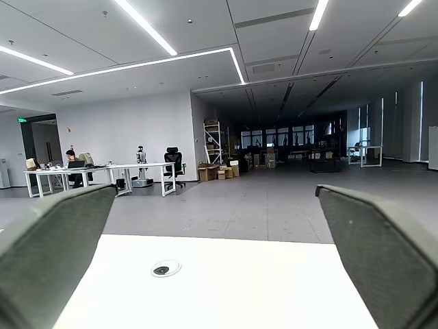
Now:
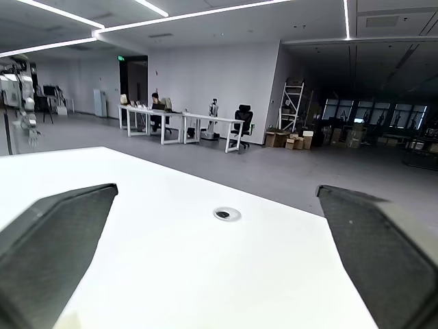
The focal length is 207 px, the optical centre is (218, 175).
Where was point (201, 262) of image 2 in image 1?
out of view
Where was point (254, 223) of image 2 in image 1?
[196, 265]
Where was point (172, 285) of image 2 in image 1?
out of view
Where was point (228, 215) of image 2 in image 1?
[167, 269]
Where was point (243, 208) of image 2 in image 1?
[183, 253]
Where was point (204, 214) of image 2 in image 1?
[142, 273]
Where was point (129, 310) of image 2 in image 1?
out of view
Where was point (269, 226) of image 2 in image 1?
[211, 264]
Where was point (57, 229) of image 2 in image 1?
on the gripper
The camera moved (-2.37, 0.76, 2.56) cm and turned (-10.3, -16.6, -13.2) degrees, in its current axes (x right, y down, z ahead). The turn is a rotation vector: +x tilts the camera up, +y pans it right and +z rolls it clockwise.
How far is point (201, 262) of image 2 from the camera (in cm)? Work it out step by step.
In image 1: out of view, so can't triangulate
Depth by eye ≈ 29.6 cm
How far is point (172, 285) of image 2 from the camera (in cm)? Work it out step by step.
In image 1: out of view, so can't triangulate
Depth by eye ≈ 25.1 cm
